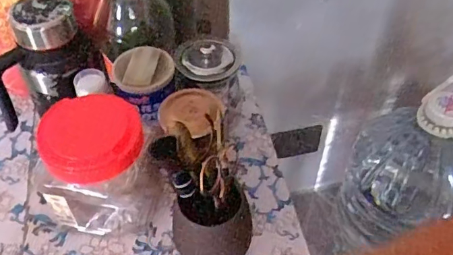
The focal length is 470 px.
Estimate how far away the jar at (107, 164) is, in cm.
47.7
